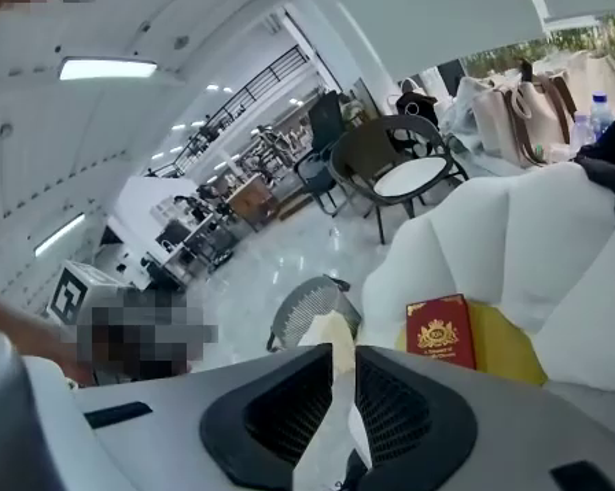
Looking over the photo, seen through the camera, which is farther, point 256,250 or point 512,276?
point 256,250

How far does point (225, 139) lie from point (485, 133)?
3994 millimetres

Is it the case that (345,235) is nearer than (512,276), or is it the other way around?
(512,276)

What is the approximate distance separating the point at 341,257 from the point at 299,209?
1.666m

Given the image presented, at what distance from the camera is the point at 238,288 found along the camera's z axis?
2.386 meters

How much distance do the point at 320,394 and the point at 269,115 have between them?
4.158 m

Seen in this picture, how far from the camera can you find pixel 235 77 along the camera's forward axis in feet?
9.866

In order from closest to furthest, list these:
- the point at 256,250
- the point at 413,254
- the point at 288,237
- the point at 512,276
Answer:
the point at 512,276, the point at 413,254, the point at 288,237, the point at 256,250

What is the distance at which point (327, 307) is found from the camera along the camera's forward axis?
0.843m

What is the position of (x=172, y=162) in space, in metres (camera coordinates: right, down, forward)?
(-2.663, -1.582, 3.622)

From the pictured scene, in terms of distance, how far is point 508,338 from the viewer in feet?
1.072

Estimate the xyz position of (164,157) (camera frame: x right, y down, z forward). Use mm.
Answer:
(-2820, -1680, 3543)

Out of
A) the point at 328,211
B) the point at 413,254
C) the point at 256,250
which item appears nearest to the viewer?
the point at 413,254

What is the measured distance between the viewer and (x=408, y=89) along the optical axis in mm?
1379

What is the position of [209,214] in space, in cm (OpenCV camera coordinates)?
(-192.2, -59.3, 392.9)

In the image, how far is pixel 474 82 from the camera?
1.620 feet

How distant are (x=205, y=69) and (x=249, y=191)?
216.7 cm

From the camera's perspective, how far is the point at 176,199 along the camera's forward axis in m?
3.878

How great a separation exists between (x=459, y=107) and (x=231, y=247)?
157.02 inches

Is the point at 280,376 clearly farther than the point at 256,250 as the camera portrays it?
No

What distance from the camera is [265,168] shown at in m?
3.690

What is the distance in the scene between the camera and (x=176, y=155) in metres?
3.569

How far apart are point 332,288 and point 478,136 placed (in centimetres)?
81.7
